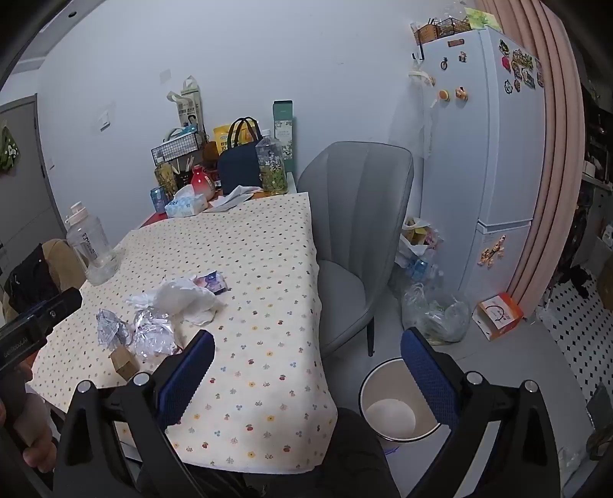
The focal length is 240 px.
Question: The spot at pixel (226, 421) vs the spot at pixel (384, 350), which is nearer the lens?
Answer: the spot at pixel (226, 421)

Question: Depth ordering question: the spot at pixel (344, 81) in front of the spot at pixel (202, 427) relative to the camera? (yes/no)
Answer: no

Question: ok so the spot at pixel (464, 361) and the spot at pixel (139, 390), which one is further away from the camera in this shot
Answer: the spot at pixel (464, 361)

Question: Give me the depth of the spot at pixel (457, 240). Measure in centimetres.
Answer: 98.1 cm

